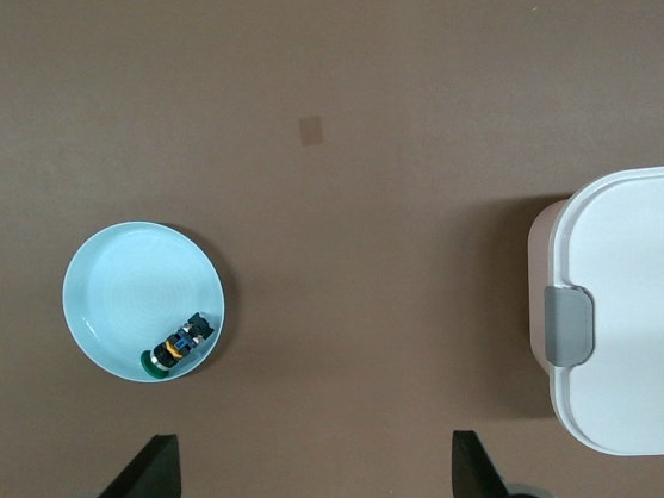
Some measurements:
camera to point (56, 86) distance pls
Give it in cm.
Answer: 52.8 cm
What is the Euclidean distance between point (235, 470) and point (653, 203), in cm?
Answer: 52.3 cm
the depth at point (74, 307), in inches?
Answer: 21.4 in
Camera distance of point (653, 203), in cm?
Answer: 33.4 cm
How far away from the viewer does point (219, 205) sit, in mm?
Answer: 526 mm
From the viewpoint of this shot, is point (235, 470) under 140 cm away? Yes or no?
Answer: Yes
